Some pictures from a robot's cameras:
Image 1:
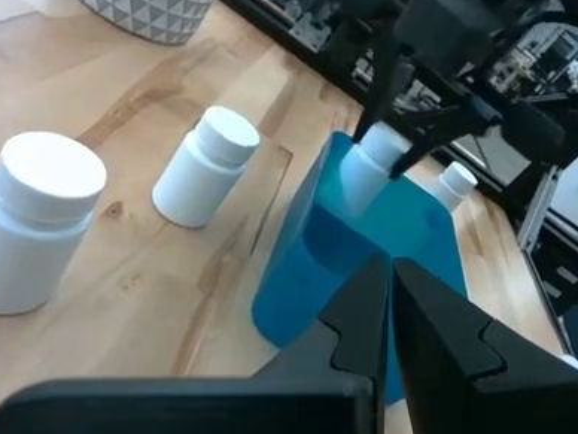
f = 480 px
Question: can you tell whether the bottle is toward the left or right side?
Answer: left

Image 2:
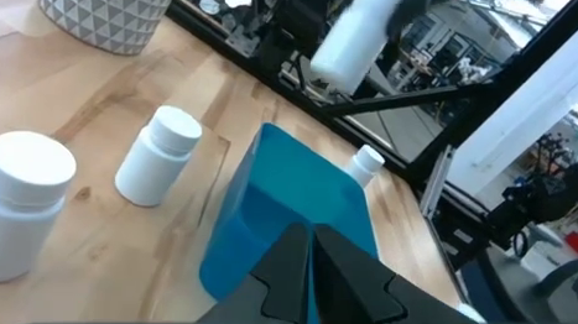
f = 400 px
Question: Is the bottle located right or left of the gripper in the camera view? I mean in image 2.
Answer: left

